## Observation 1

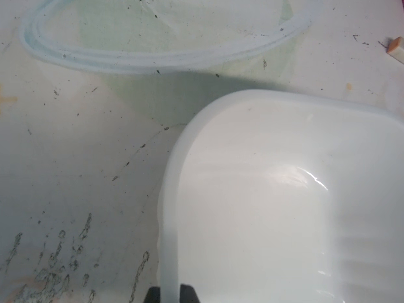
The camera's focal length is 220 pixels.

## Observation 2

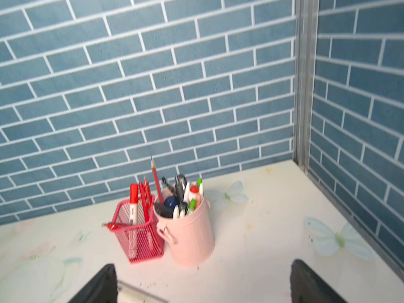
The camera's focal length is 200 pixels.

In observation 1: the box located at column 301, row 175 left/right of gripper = Right.
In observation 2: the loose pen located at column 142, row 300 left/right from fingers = Left: 9.8 centimetres.
